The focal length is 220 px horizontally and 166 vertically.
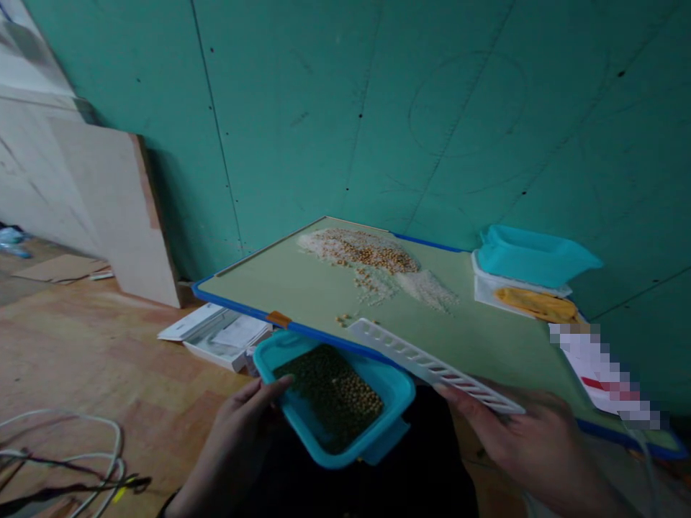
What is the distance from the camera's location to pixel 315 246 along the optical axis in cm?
50.5

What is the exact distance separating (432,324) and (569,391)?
0.611 feet

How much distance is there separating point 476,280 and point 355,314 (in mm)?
292

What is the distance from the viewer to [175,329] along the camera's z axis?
1042 millimetres

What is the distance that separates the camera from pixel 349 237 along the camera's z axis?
54.9 centimetres

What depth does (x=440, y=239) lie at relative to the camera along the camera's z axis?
1.968 ft

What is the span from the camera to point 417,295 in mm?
399

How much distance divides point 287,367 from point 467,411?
284 millimetres

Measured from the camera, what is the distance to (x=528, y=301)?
410 mm

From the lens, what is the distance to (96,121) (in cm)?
74.9

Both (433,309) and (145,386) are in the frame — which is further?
(145,386)

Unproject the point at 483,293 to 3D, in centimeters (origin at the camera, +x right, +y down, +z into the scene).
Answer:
(27.6, 8.9, 42.9)

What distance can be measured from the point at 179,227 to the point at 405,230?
39.97 inches

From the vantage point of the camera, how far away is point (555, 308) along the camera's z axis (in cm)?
40.8

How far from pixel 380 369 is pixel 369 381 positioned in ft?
0.179

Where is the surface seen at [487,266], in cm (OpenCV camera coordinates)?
(33.0, 2.3, 49.5)

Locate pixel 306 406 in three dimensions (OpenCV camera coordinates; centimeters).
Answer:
(-5.3, 27.5, 32.5)

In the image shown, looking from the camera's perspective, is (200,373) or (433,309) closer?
(433,309)

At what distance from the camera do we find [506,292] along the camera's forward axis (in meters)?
0.421

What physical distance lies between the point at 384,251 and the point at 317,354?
297mm
